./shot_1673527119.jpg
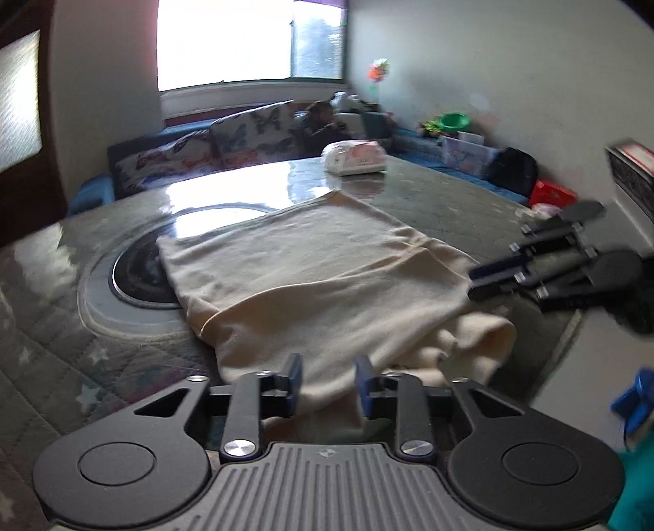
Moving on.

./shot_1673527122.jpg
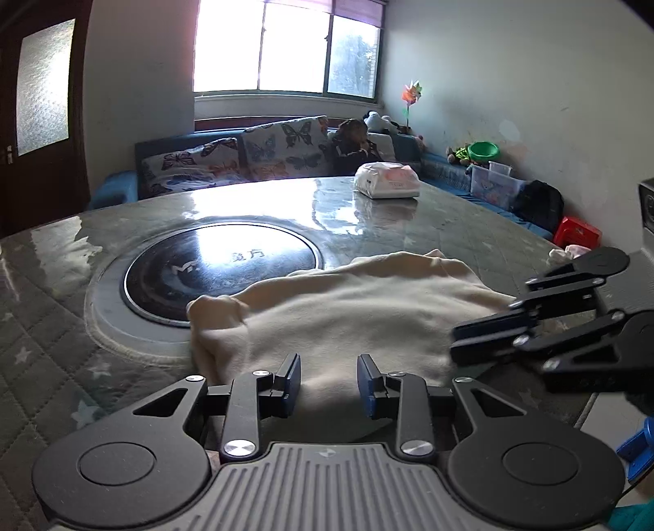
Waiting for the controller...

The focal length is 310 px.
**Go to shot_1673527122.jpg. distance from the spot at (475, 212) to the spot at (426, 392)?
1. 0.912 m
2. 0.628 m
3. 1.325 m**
2.

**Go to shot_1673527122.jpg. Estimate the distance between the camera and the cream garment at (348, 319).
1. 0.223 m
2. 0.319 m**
1.

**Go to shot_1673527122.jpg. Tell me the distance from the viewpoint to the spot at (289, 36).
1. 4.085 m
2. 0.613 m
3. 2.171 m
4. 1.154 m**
3.

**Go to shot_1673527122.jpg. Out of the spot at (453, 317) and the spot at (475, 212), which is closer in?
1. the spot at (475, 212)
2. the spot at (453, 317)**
2.

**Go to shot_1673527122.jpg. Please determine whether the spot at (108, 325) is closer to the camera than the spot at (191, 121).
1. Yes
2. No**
1.

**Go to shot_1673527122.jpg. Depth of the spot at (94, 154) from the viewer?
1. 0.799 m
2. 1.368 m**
2.

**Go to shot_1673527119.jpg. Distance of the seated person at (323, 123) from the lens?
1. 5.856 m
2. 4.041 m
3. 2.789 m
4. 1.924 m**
4.

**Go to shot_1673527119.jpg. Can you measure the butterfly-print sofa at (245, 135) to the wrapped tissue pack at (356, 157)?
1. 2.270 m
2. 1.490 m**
2.

